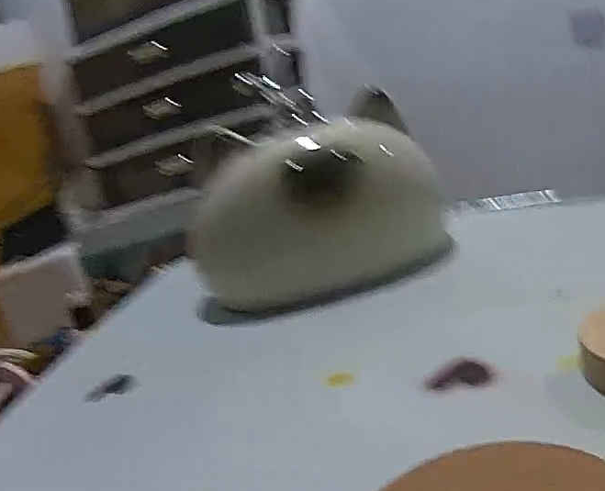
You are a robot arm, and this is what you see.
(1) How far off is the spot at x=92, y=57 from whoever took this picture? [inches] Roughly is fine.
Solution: 41 in.
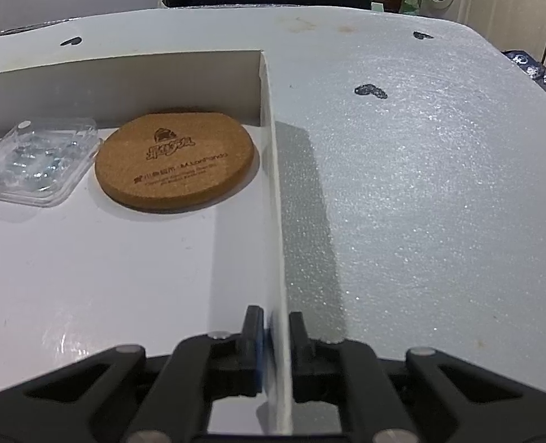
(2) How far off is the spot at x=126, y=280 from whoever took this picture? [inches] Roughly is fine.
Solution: 7 in.
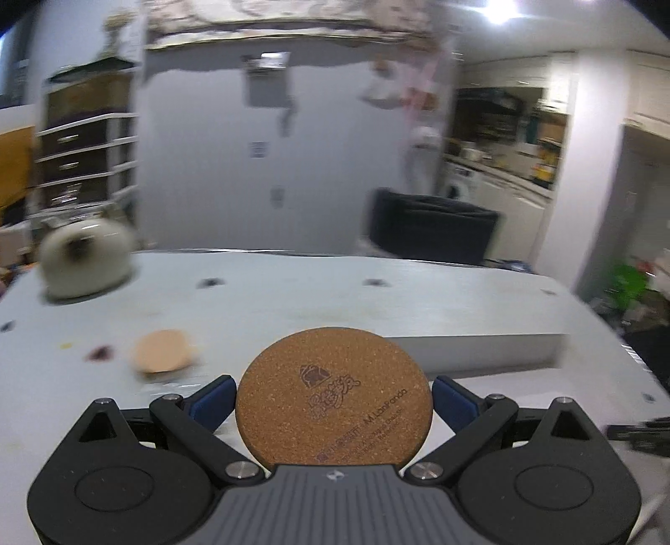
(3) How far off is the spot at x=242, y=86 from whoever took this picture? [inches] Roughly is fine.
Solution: 32 in.
